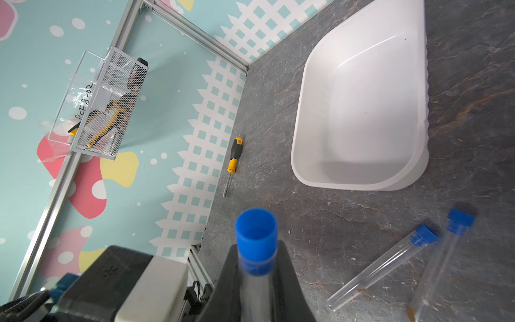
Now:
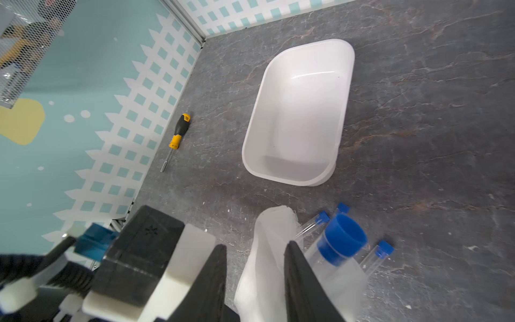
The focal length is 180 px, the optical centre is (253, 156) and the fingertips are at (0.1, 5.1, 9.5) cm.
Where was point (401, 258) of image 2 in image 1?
out of view
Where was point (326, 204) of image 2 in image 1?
[425, 214]
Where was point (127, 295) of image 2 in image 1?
out of view
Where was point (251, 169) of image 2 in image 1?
[306, 180]
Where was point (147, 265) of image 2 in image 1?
[98, 310]
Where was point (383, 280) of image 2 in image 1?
out of view
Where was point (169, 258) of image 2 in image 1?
[125, 299]
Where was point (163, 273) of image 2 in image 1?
[115, 316]
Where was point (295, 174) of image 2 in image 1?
[365, 177]
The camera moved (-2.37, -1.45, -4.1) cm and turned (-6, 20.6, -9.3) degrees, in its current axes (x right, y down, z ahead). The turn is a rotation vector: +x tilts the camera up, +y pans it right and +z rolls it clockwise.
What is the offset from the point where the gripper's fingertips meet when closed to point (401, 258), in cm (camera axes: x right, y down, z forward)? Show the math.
In image 1: out of view, so can't triangulate
Depth ≈ 23.1 cm
Right of the camera ≈ 19.0 cm
Down from the camera ≈ 12.3 cm
Offset = (right, down, depth) - fingertips = (19.0, 12.3, 23.1) - (0.1, 5.1, 9.5) = (18.9, 7.2, 13.6) cm
Between the fingers? no
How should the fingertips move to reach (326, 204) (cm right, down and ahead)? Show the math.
In image 1: (425, 214)
Lens distortion: small
With the camera's turn undone = (425, 214) rotated by (6, -20.6, 9.3) degrees = (320, 200)
Disparity in x = 320 - 326 = -6 px, too small to triangulate
Depth ≈ 29.5 cm
Right of the camera ≈ 11.9 cm
Down from the camera ≈ 7.4 cm
Offset = (right, down, depth) - fingertips = (11.9, 7.4, 29.5) - (0.1, 5.1, 9.5) = (11.8, 2.3, 20.0) cm
Between the fingers? no
